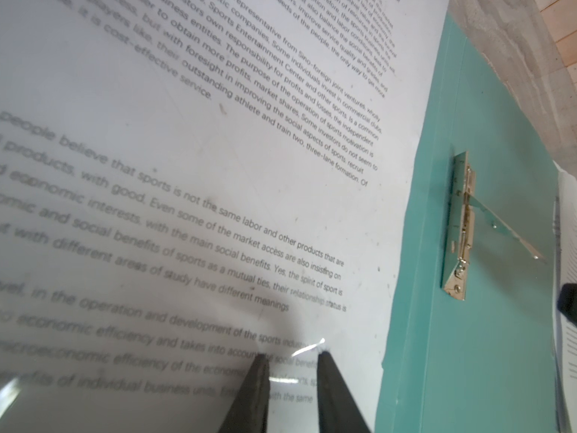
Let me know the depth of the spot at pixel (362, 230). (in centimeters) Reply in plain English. About 13 centimeters from the camera.
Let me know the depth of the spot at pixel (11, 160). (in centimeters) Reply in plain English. About 7 centimeters from the camera.
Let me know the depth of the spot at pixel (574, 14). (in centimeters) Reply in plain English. About 39 centimeters from the camera.
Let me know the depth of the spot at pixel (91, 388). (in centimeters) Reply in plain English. About 7 centimeters from the camera.
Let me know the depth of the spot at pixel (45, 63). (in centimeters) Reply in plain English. About 7 centimeters from the camera.
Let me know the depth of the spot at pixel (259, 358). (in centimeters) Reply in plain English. About 9 centimeters from the camera.
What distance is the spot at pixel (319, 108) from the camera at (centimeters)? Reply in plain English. 12 centimeters from the camera.
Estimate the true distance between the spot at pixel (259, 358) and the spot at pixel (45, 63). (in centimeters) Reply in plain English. Roughly 11 centimeters in a straight line.
